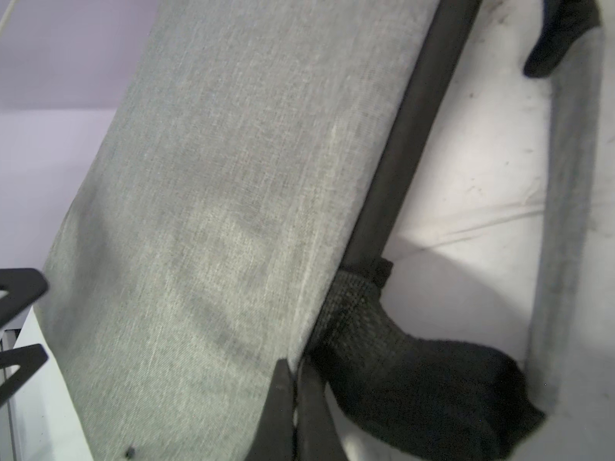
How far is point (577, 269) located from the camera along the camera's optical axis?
0.076 meters

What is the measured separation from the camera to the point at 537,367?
0.078 meters

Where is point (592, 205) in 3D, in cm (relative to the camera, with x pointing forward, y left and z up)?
(7.9, -8.1, 0.7)

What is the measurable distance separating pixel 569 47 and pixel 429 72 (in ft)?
0.146

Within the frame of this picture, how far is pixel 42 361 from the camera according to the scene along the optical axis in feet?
0.609

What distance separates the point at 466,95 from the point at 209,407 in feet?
0.523

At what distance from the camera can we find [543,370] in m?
0.077

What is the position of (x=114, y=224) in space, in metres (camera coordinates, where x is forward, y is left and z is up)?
(0.179, 0.140, 0.004)

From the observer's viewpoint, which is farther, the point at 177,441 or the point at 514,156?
the point at 177,441

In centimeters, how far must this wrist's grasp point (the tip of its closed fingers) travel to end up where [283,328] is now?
1.6

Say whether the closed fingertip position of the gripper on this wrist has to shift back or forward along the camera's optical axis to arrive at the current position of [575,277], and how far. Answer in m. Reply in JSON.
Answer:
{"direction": "back", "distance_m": 0.019}

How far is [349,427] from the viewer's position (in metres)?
0.099

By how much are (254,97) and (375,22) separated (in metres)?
0.058

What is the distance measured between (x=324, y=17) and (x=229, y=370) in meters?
0.145

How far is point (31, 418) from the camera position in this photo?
0.786 ft

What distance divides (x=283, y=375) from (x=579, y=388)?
8.2 cm

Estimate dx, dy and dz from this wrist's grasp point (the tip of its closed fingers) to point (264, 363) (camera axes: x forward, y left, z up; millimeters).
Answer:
(9, 13, -1)

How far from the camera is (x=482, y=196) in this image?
3.78 inches

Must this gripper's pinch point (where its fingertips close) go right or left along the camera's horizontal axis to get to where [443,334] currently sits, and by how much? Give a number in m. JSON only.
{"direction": "right", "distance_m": 0.053}

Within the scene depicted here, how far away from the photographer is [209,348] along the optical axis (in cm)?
11.3

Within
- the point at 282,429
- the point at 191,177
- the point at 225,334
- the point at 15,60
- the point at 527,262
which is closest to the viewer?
the point at 282,429

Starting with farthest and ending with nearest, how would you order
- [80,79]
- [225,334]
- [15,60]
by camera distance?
[80,79] → [15,60] → [225,334]

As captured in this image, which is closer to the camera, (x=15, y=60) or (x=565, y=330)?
(x=565, y=330)

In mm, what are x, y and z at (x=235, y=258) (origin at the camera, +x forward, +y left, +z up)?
(113, 32, -11)

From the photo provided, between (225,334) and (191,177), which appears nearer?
(225,334)

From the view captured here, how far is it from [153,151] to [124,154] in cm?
4.8

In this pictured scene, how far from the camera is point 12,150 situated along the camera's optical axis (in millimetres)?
313
